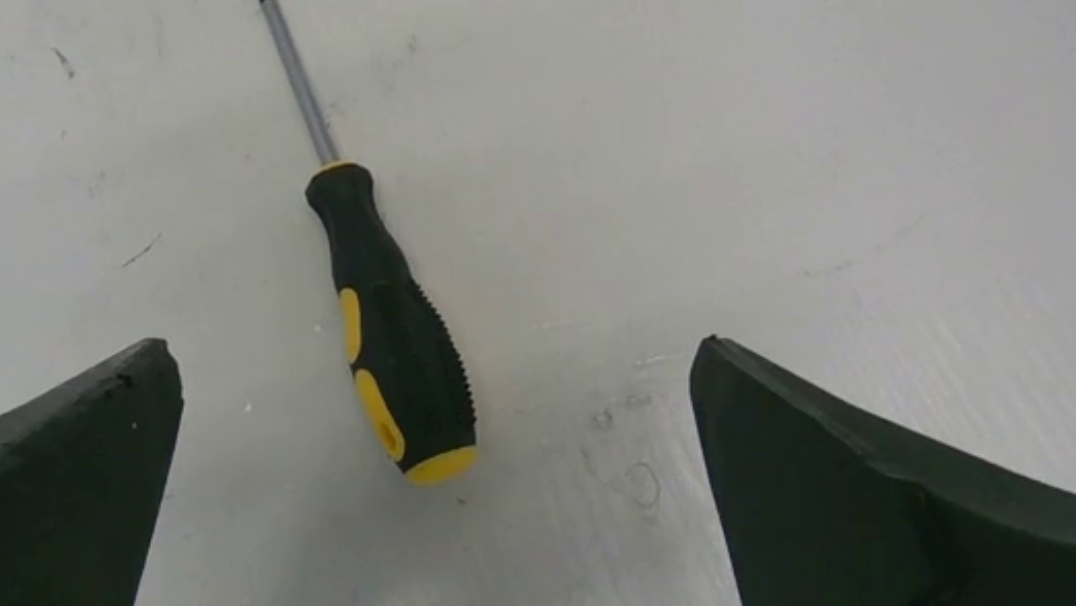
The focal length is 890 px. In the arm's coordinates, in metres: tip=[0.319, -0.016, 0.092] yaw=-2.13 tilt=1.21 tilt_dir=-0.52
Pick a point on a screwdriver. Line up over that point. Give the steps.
Screwdriver: at (347, 221)
Where the gripper would land: (473, 413)
Error right in the image ≈ -0.032 m
Error up in the image ≈ 0.051 m
Image right, in the arm's axes = (cos(yaw), sin(yaw)) = (cos(-2.13), sin(-2.13)) = (-0.531, -0.848)
Image up, in the arm's axes = (-sin(yaw), cos(yaw)) = (0.848, -0.531)
Move = error right × image right + error up × image up = -0.032 × (-0.531, -0.848) + 0.051 × (0.848, -0.531) = (0.060, 0.000) m
Goal = tip + move = (0.319, -0.016) + (0.060, 0.000) = (0.379, -0.016) m
Distance to move = √(0.060² + 0.000²) = 0.060 m
Lined up already (within 0.02 m)? 0.060 ≥ 0.02, so no
